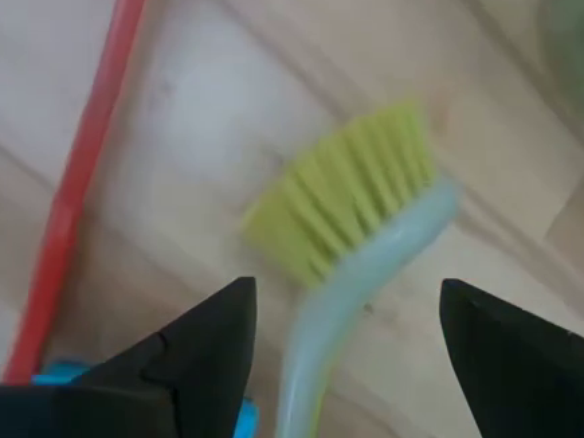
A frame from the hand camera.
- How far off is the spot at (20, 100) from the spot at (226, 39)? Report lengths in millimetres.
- 64 mm.
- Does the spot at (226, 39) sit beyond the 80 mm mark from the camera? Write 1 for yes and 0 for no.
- 1
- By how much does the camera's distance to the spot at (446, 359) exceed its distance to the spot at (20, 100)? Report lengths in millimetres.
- 28 mm.
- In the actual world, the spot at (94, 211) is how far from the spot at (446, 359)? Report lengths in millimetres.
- 131 mm.
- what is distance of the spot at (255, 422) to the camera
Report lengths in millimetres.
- 144 mm.
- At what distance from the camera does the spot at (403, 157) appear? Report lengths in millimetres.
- 153 mm.
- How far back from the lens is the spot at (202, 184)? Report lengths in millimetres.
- 141 mm.
